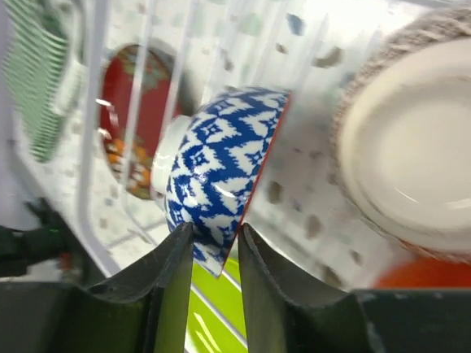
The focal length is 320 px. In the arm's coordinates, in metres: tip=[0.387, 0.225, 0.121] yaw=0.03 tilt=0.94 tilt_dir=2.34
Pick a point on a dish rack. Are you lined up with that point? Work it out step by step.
Dish rack: pixel (303, 42)
Spot straight below the gripper: (318, 189)
Error right in the image ≈ -0.015 m
Error up in the image ≈ 0.098 m
Image right, in the arm's axes = (cos(yaw), sin(yaw)) = (cos(0.03), sin(0.03)) = (1.000, 0.030)
Image up, in the arm's axes = (-sin(yaw), cos(yaw)) = (-0.030, 1.000)
Move = error right × image right + error up × image up = -0.015 × (1.000, 0.030) + 0.098 × (-0.030, 1.000) = (-0.018, 0.098) m
Target = tip + move = (0.387, 0.225) + (-0.018, 0.098) = (0.369, 0.323) m
Distance to move = √((-0.018)² + 0.098²) = 0.100 m
Lined up (within 0.02 m)? 0.100 ≥ 0.02, so no
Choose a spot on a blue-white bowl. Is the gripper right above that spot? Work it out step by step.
Blue-white bowl: pixel (211, 154)
Spot straight below the gripper: (318, 189)
Error right in the image ≈ 0.008 m (measured in the arm's xy plane; from this camera angle, the point appears left of the landing spot)
Error up in the image ≈ 0.036 m
Image right, in the arm's axes = (cos(yaw), sin(yaw)) = (cos(0.03), sin(0.03)) = (1.000, 0.030)
Image up, in the arm's axes = (-sin(yaw), cos(yaw)) = (-0.030, 1.000)
Move = error right × image right + error up × image up = 0.008 × (1.000, 0.030) + 0.036 × (-0.030, 1.000) = (0.007, 0.036) m
Target = tip + move = (0.387, 0.225) + (0.007, 0.036) = (0.394, 0.261) m
Distance to move = √(0.007² + 0.036²) = 0.037 m
Lined up (within 0.02 m)? 0.037 ≥ 0.02, so no
